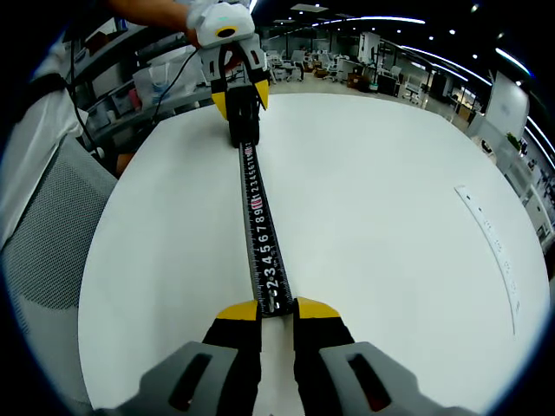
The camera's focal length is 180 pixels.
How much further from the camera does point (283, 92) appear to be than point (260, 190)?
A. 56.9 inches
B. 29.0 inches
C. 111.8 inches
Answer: C
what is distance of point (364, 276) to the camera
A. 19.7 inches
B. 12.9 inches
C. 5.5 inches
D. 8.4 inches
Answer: C
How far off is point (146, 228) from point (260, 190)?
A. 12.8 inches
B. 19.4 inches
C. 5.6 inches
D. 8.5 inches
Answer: C
